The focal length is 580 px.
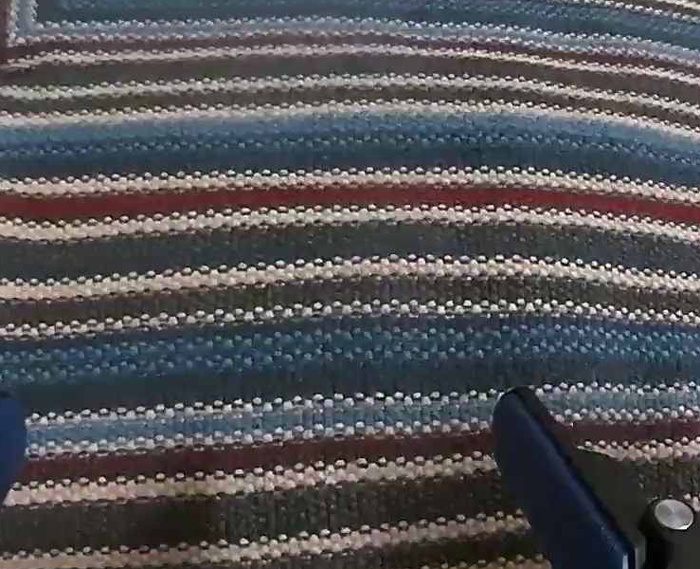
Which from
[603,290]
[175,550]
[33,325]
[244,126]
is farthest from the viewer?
[244,126]

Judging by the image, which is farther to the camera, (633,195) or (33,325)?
(633,195)

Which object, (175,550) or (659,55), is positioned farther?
(659,55)

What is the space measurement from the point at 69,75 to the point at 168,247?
4.47 inches

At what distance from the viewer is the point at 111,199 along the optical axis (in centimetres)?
22.6

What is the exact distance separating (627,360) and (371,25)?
0.674ft

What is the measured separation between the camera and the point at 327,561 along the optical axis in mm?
178

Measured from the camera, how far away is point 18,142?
23.0 cm

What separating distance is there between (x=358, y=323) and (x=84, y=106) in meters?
0.163

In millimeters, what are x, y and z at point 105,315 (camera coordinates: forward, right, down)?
(206, -92, 13)

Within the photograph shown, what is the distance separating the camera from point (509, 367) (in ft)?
0.685

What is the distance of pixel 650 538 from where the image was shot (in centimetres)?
7.3

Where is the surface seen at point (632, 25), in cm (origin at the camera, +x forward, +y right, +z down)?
(29.7, 17.7, -14.8)

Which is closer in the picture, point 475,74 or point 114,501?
point 114,501

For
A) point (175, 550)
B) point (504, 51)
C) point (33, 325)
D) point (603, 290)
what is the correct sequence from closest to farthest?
point (175, 550), point (33, 325), point (603, 290), point (504, 51)

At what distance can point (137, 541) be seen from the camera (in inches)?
6.90

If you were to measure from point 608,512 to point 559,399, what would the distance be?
131 millimetres

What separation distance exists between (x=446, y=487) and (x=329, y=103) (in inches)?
6.74

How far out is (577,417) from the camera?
202 mm

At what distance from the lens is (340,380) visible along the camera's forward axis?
0.204 m

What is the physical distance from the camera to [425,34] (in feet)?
0.935

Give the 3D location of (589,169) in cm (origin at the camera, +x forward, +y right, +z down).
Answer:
(24.9, 11.2, -5.0)

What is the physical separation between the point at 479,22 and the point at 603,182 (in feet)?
0.374
